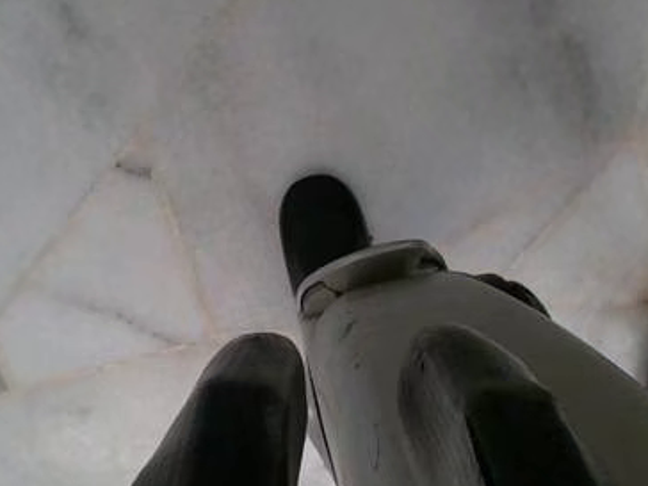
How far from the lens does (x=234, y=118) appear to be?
62.0 centimetres

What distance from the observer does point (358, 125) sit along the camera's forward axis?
618mm

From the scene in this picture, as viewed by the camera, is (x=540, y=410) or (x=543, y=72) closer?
(x=540, y=410)

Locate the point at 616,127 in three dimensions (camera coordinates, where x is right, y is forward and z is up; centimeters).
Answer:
(24.2, 61.7, 9.4)

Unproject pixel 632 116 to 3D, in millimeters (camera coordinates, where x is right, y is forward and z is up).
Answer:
(255, 617, 103)

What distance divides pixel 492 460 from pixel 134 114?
1.954 ft

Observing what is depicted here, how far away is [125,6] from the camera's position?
61.3 centimetres

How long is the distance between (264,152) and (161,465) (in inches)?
22.19

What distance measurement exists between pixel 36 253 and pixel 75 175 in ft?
0.262

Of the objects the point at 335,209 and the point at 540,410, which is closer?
the point at 540,410

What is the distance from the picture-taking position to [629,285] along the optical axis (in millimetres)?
628

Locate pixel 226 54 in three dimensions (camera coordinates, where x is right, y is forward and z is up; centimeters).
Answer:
(-8.1, 61.5, 15.5)

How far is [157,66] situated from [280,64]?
10.3 centimetres

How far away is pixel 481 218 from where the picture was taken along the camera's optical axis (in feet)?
2.047

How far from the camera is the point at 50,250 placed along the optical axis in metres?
0.637

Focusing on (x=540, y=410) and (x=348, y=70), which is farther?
(x=348, y=70)

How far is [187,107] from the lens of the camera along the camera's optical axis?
620 millimetres

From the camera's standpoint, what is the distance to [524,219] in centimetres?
62.4

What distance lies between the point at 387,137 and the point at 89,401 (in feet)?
1.172

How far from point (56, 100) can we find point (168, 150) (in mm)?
105

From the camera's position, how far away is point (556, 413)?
0.248ft
